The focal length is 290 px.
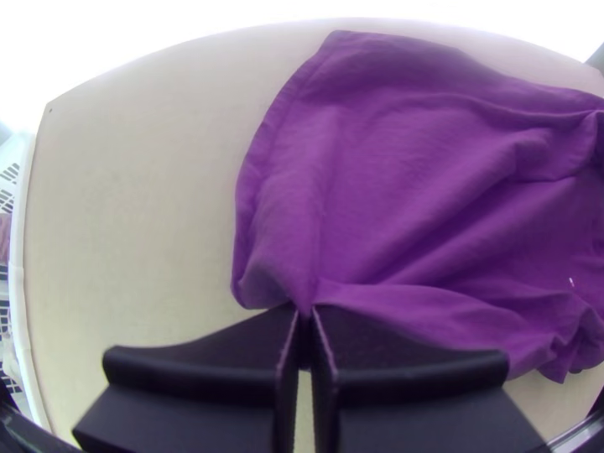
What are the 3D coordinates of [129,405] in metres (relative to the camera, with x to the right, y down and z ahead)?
(-0.029, 0.030, 0.035)

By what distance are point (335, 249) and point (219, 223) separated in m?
0.109

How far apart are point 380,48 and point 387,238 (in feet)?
0.640

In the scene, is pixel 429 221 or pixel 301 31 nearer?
pixel 429 221

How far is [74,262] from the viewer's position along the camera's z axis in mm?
238

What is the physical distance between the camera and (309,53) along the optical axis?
0.297m

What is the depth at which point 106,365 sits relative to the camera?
1.52 inches

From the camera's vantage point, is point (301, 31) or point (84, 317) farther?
point (301, 31)

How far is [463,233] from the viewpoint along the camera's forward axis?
199mm

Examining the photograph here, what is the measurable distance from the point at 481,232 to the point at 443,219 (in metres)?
0.037

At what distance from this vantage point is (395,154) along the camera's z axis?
22.2 cm

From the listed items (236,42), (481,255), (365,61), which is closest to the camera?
(481,255)

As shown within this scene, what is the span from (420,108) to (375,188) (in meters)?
0.101

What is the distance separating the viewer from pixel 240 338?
6.3 cm

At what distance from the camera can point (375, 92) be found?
0.807 feet

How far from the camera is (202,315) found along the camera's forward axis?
0.747 feet

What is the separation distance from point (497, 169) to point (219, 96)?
0.285 metres

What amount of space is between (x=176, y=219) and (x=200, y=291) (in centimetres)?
7.0

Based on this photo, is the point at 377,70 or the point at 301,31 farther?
the point at 301,31

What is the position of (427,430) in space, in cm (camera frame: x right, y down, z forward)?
(1.9, 3.0, 3.2)

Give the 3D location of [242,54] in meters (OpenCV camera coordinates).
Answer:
(-0.071, -0.207, 0.298)

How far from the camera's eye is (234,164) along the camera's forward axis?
26.1cm

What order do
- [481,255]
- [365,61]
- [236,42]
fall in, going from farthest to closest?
1. [236,42]
2. [365,61]
3. [481,255]
